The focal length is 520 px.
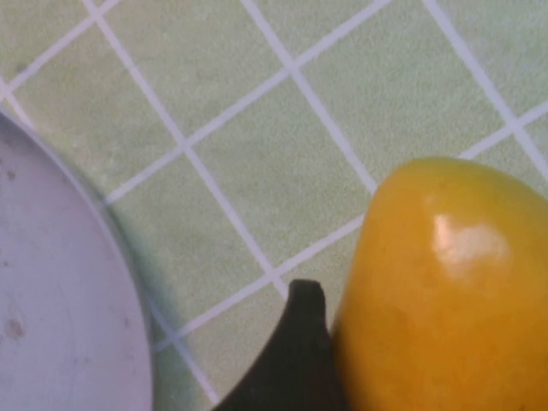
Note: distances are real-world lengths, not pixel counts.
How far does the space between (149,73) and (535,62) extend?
0.332 ft

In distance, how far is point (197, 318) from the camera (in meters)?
0.153

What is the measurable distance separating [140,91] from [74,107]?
21 mm

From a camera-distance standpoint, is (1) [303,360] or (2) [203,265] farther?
(2) [203,265]

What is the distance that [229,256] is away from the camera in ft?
0.485

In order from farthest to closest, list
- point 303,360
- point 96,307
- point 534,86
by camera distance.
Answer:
point 96,307, point 534,86, point 303,360

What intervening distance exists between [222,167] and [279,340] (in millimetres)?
73

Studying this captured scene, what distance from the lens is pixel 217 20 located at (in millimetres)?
140

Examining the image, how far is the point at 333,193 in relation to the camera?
140mm

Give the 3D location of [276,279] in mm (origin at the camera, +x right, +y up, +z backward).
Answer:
(2, -19, -147)

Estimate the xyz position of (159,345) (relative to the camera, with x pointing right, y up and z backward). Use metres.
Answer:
(-0.034, -0.040, -0.157)

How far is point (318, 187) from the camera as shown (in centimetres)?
14.0

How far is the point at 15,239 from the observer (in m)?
0.154

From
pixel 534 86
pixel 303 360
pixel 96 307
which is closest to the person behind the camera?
pixel 303 360

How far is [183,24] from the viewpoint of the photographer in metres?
0.142

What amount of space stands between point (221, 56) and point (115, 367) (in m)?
0.093

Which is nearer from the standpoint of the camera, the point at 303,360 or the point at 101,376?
the point at 303,360

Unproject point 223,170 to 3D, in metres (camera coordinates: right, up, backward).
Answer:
(-0.014, 0.012, -0.147)

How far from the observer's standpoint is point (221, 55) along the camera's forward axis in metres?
0.142

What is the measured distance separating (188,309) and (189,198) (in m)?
0.033

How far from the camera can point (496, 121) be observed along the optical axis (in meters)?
0.131
